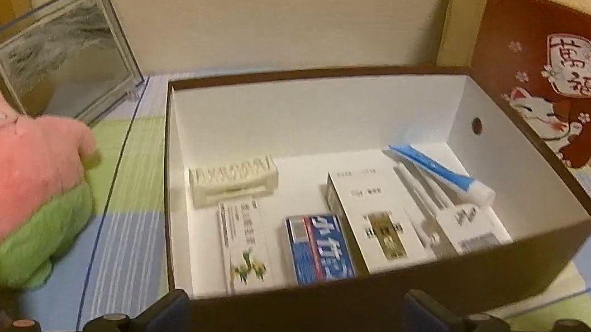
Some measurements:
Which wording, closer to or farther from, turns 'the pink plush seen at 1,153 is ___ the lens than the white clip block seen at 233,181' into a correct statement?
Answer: closer to
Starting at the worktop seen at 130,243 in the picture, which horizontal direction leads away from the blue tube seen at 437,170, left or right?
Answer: left
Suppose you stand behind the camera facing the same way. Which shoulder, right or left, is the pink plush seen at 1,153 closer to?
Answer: left
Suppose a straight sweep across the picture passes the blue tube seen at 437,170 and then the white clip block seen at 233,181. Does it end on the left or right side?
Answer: left
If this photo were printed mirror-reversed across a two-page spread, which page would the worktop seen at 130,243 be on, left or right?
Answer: right
